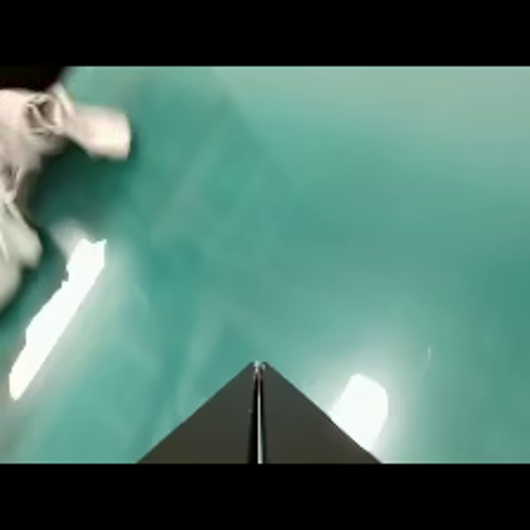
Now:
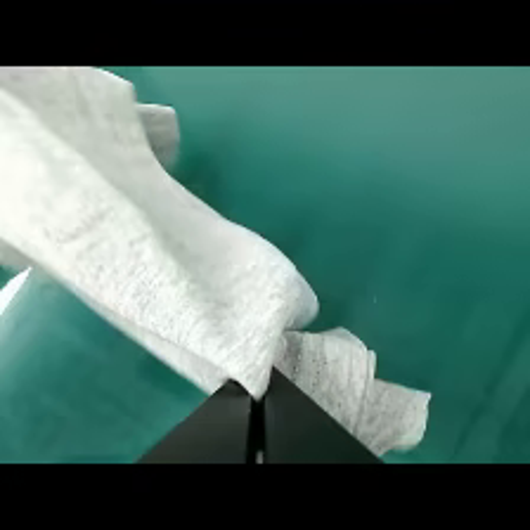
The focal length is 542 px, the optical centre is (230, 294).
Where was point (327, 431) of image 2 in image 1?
on the gripper
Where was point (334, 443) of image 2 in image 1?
on the gripper
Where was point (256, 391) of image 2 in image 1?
moved
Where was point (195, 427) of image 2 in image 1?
on the gripper
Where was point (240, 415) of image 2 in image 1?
on the gripper
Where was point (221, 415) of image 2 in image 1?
on the gripper
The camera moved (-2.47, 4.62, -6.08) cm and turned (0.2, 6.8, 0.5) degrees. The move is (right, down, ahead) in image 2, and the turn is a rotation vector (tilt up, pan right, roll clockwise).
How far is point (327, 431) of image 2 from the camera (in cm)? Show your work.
In image 1: it moves with the camera, so can't triangulate
Depth ≈ 11.6 cm
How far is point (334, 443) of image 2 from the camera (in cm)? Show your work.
In image 1: it moves with the camera, so can't triangulate
Depth ≈ 11.1 cm
